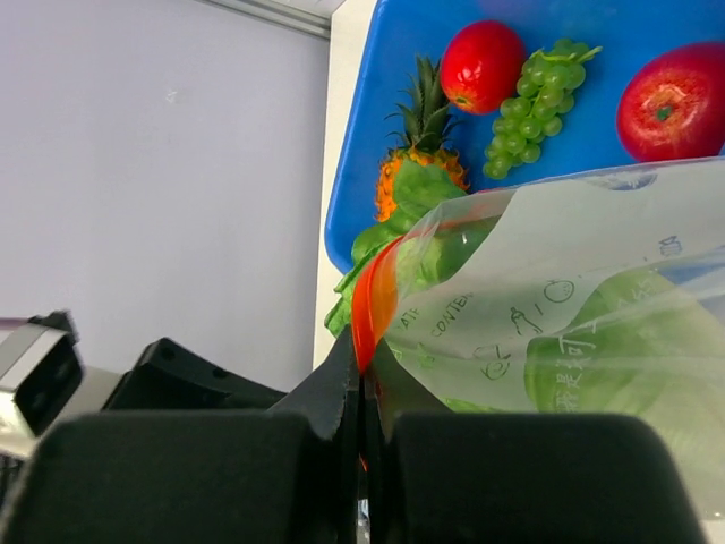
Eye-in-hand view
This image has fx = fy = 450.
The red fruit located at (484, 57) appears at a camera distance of 0.401 m.
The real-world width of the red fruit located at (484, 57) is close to 0.072 m.
